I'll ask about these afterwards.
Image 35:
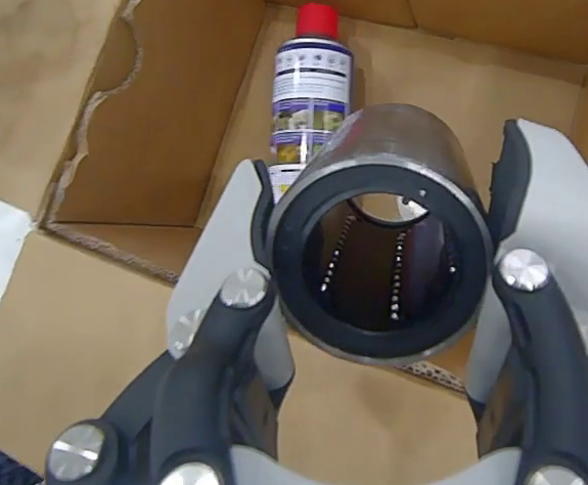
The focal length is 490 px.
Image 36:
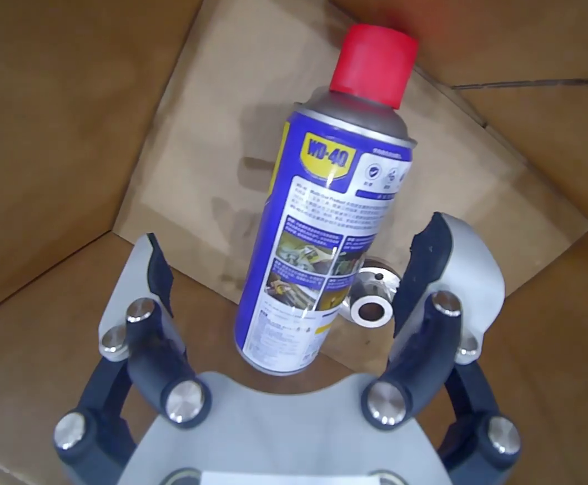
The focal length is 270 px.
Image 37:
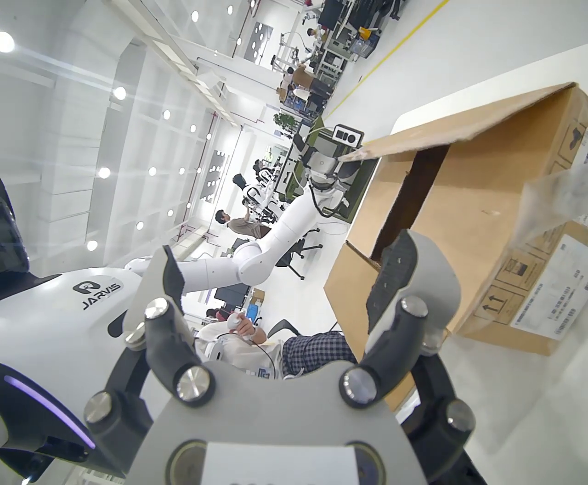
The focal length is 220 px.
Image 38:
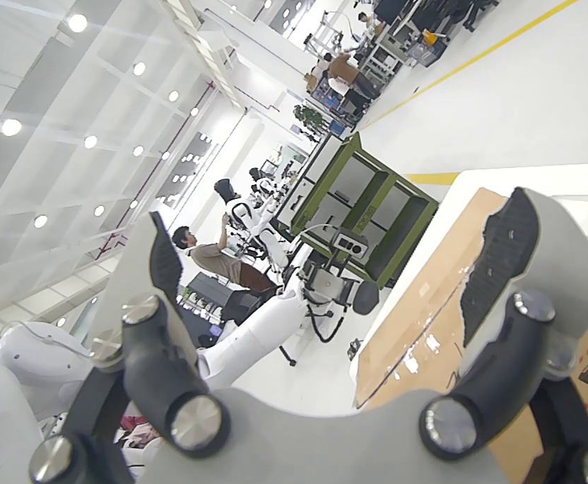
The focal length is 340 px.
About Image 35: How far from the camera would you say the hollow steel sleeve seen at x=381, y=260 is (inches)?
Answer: 5.4
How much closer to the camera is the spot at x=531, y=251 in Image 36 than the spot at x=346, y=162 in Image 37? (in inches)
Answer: 10.2
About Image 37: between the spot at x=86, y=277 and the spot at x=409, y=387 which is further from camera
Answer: spot at x=86, y=277
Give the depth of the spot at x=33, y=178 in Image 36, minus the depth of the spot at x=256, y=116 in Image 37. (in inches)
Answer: -248.3
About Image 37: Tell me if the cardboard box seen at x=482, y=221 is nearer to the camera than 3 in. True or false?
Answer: false
